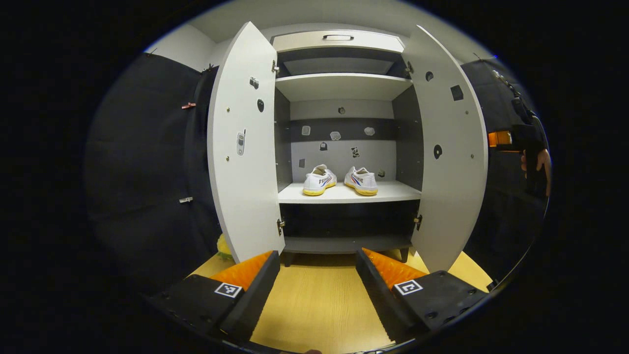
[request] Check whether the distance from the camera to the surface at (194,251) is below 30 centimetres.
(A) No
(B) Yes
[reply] A
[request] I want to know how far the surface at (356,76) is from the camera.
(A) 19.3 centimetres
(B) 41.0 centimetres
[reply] B
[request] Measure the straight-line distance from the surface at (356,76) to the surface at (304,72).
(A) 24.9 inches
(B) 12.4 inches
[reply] B
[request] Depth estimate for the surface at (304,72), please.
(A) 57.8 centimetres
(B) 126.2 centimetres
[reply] A
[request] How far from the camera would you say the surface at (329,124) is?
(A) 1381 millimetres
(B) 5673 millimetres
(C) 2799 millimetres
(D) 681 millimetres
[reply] D
